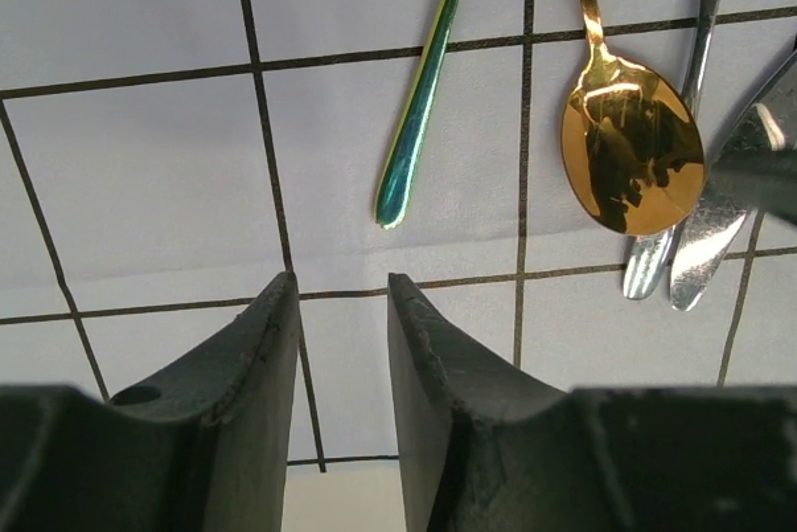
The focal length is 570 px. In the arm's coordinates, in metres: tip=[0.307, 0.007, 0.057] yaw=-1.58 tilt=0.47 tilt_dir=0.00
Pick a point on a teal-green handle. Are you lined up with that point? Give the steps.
Teal-green handle: at (393, 193)
Spot straight below the gripper: (343, 213)
Offset right in the picture ≈ 0.016 m
Offset up in the picture ≈ 0.009 m
Picture right, in the arm's axes = (cos(yaw), sin(yaw)) = (cos(-1.58), sin(-1.58)) = (-0.009, -1.000)
Picture up, in the arm's axes = (-sin(yaw), cos(yaw)) = (1.000, -0.009)
Move = offset right × picture right + offset up × picture up = 0.016 × (-0.009, -1.000) + 0.009 × (1.000, -0.009) = (0.009, -0.016) m
Target = tip + move = (0.307, 0.007) + (0.009, -0.016) = (0.316, -0.009) m
Distance to move = √(0.009² + (-0.016)²) = 0.018 m
Lined up (within 0.02 m)? 0.018 < 0.02, so yes
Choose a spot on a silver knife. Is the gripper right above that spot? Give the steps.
Silver knife: at (779, 111)
Spot straight below the gripper: (343, 213)
Offset right in the picture ≈ 0.137 m
Offset up in the picture ≈ 0.036 m
Picture right, in the arm's axes = (cos(yaw), sin(yaw)) = (cos(-1.58), sin(-1.58)) = (-0.009, -1.000)
Picture up, in the arm's axes = (-sin(yaw), cos(yaw)) = (1.000, -0.009)
Move = offset right × picture right + offset up × picture up = 0.137 × (-0.009, -1.000) + 0.036 × (1.000, -0.009) = (0.035, -0.137) m
Target = tip + move = (0.307, 0.007) + (0.035, -0.137) = (0.342, -0.130) m
Distance to move = √(0.035² + (-0.137)²) = 0.141 m
Lined up (within 0.02 m)? 0.141 ≥ 0.02, so no
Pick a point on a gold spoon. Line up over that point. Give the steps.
Gold spoon: at (631, 134)
Spot straight below the gripper: (343, 213)
Offset right in the picture ≈ 0.084 m
Offset up in the picture ≈ 0.033 m
Picture right, in the arm's axes = (cos(yaw), sin(yaw)) = (cos(-1.58), sin(-1.58)) = (-0.009, -1.000)
Picture up, in the arm's axes = (-sin(yaw), cos(yaw)) = (1.000, -0.009)
Move = offset right × picture right + offset up × picture up = 0.084 × (-0.009, -1.000) + 0.033 × (1.000, -0.009) = (0.032, -0.084) m
Target = tip + move = (0.307, 0.007) + (0.032, -0.084) = (0.339, -0.077) m
Distance to move = √(0.032² + (-0.084)²) = 0.090 m
Lined up already (within 0.02 m)? 0.090 ≥ 0.02, so no
